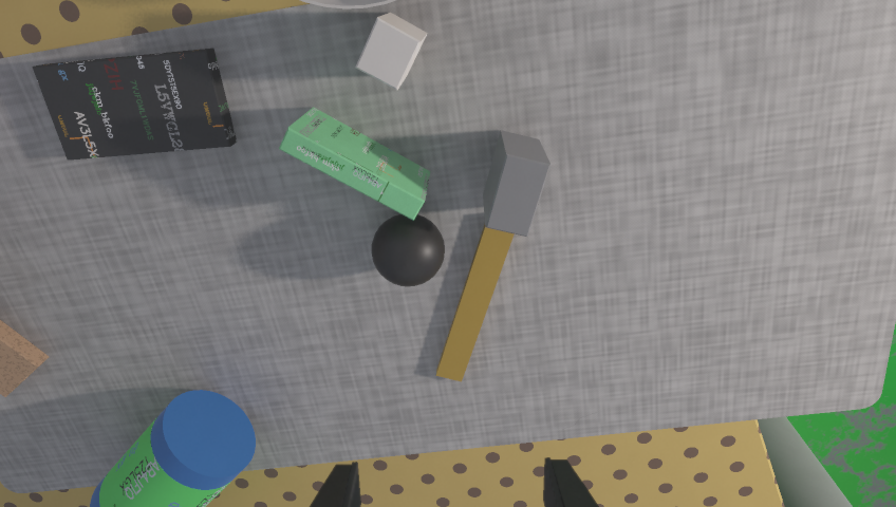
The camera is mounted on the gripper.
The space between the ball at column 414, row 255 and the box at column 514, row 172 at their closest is 3 cm.
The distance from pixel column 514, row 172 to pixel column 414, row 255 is 7 cm.
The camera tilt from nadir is 25°.
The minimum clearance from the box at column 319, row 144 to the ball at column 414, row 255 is 1 cm.
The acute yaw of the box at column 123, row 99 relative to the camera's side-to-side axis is 5°.
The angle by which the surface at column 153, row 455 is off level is 40°.
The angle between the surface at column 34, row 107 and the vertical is 90°.
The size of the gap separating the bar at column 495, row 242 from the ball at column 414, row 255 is 2 cm.
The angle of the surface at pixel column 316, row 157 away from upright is 90°.
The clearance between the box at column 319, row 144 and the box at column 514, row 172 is 3 cm.
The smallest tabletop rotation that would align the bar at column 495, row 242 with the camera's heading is 12°.
